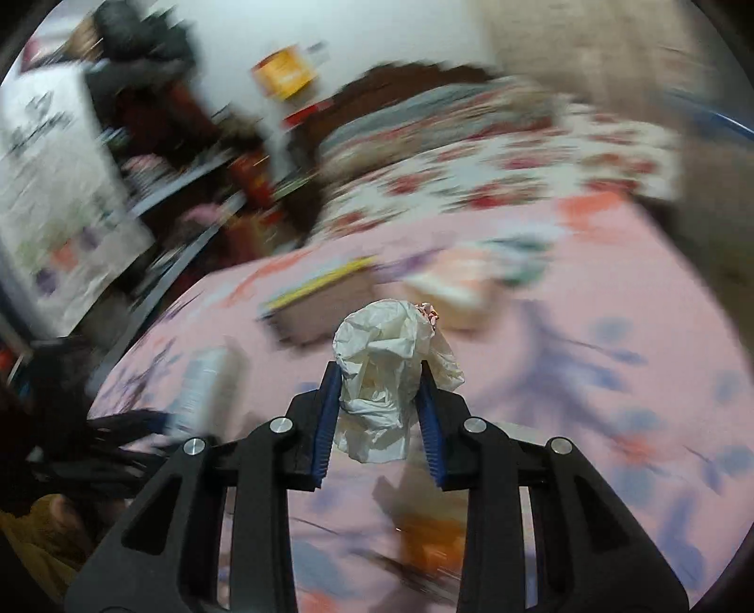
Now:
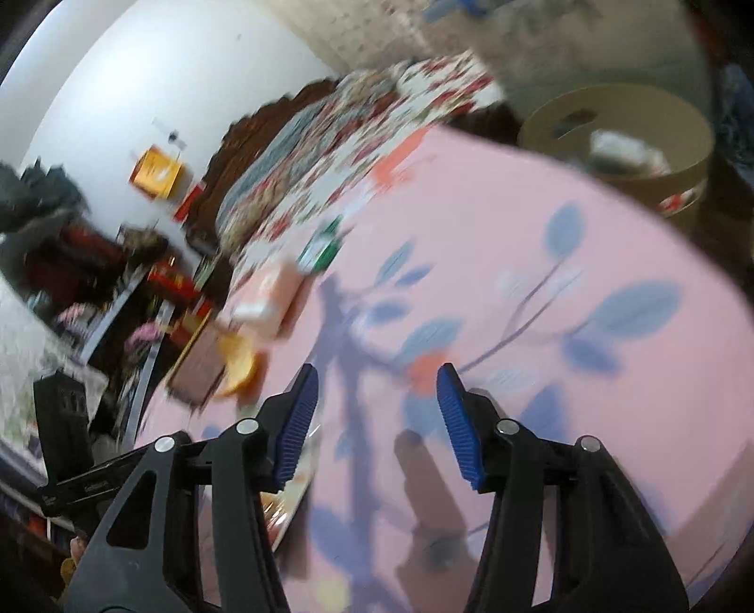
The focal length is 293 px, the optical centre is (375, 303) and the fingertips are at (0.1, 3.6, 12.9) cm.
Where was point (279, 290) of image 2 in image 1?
[489, 289]
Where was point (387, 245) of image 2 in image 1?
[603, 309]
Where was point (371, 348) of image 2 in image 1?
[589, 405]
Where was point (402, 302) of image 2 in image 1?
[619, 376]
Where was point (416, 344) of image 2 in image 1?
[632, 423]
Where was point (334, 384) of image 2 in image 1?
[545, 422]
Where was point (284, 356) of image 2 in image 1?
[469, 359]
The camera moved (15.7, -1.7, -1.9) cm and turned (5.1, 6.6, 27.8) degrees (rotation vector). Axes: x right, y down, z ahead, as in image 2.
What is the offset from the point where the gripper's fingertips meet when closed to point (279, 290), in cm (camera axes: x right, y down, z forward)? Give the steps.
Match in image 1: (489, 289)
Lens distortion: small
With the camera's turn undone = (489, 289) rotated by (-5.1, -6.6, -27.8) degrees = (440, 273)
Disparity in x = 440 - 279 = 161 px
Pixels from centre = 440 - 375 = 65 px
Depth = (focal length * move right - pixels from centre * move ahead) / disparity = (293 * 15.7 - 65 * (-1.9)) / 161 = (4600.1 - (-123.5)) / 161 = 4723.6 / 161 = 29.3 cm
Right of the camera: about -10.1 cm
Down from the camera: about -1.3 cm
From the fingertips = (right, down, depth) - fingertips = (-10.1, -1.3, 29.3) - (0.1, 3.6, 12.9) = (-10.2, -4.9, 16.4) cm
If I closed now, would that point be between the fingertips? no
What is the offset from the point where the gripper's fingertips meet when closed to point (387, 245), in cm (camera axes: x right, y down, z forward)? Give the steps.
Match in image 1: (603, 309)
Lens distortion: too large to triangulate
Estimated depth: about 25.7 cm
Right of the camera = (x - centre x) * depth / focal length = (387 - 375) * 25.7 / 293 = 1.1 cm
Down from the camera = (y - centre y) * depth / focal length = (245 - 303) * 25.7 / 293 = -5.1 cm
From the fingertips = (right, down, depth) - fingertips = (1.1, -5.1, 25.7) - (0.1, 3.6, 12.9) = (1.0, -8.7, 12.8) cm
If I closed now, would that point be between the fingertips? no
